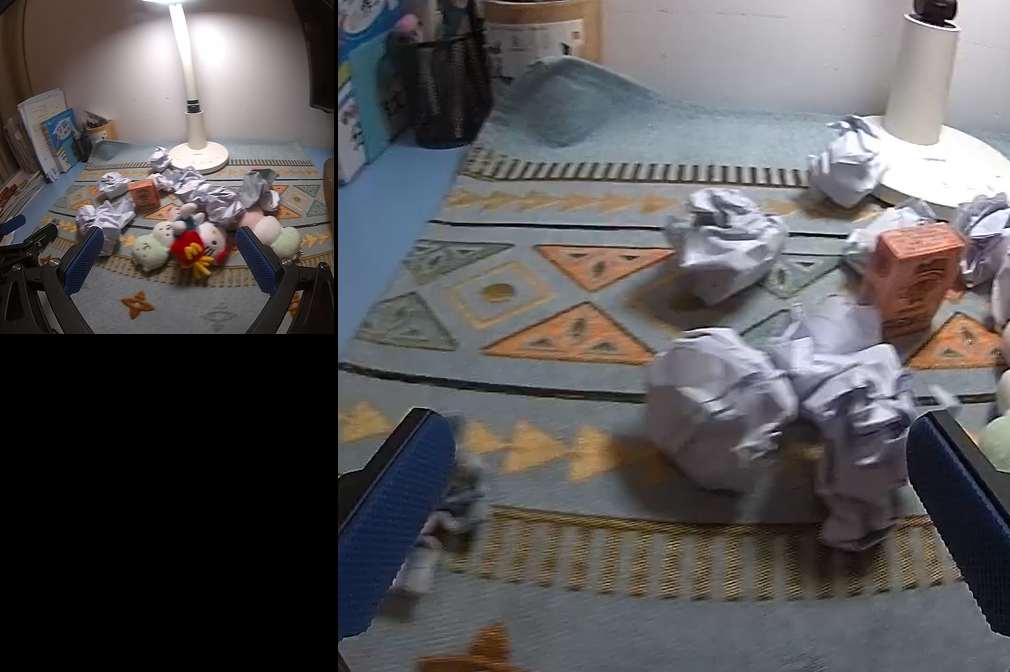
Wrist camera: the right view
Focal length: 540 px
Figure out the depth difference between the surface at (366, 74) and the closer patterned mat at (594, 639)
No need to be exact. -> The additional distance from the camera to the surface at (366, 74), beyond the patterned mat at (594, 639), is 20 cm.
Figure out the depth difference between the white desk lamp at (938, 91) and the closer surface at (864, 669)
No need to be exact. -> The additional distance from the camera to the white desk lamp at (938, 91), beyond the surface at (864, 669), is 21 cm.
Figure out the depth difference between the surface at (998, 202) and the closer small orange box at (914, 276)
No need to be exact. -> The additional distance from the camera to the surface at (998, 202), beyond the small orange box at (914, 276), is 4 cm.
